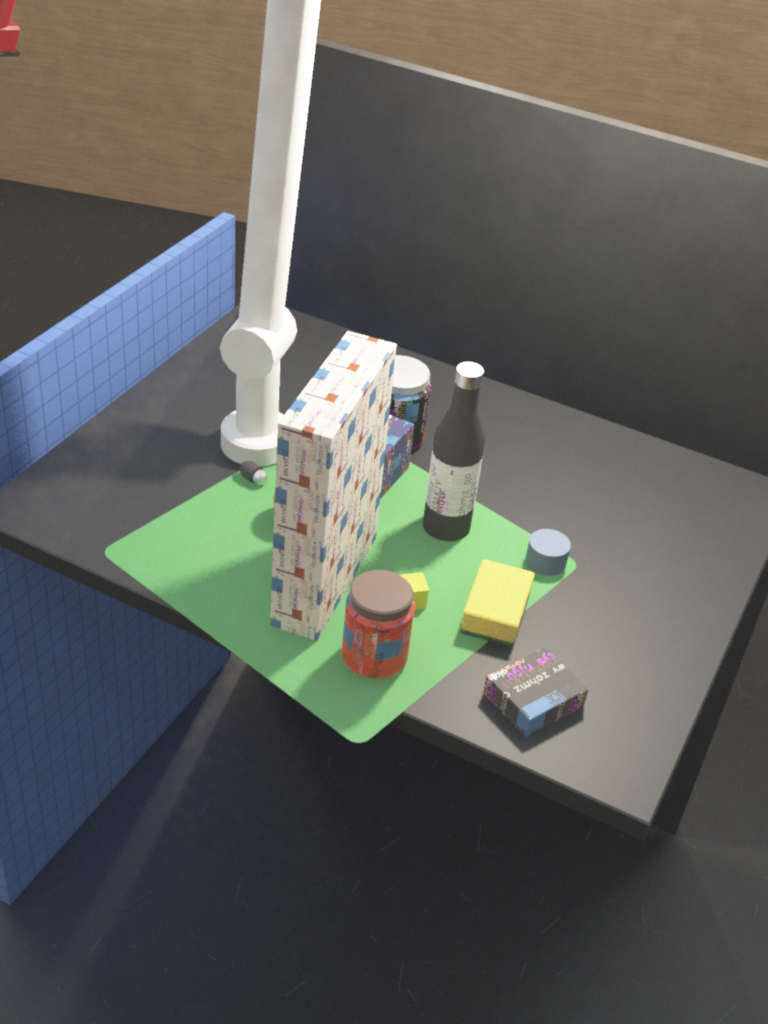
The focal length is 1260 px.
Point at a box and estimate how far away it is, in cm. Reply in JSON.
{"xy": [535, 691], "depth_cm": 132.8}
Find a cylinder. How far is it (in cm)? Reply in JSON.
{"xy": [547, 552], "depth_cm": 149.5}
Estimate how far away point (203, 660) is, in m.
2.395
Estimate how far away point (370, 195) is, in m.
1.826
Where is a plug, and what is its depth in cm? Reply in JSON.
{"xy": [253, 473], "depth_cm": 158.6}
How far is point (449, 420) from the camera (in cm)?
145.1
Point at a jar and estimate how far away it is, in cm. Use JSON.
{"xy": [378, 624], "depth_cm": 130.5}
